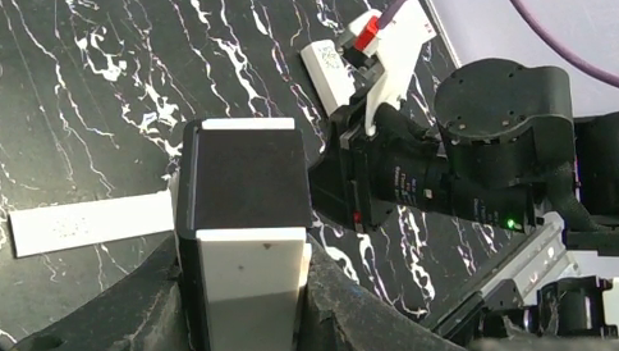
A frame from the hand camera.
* **the spot at pixel (211, 200) depth value (centimetres):** 10.0
* **the spot at pixel (299, 308) depth value (centimetres):** 10.7
* **the spot at pixel (274, 263) depth value (centimetres):** 10.4
* **the spot at pixel (175, 27) depth value (centimetres):** 47.0
* **the spot at pixel (452, 203) depth value (centimetres):** 38.4
* **the spot at pixel (202, 164) depth value (centimetres):** 10.5
* **depth of the spot at pixel (62, 209) (centimetres):** 35.2
* **Euclidean distance the spot at pixel (274, 263) to the spot at pixel (299, 308) (centimetres):** 1.1
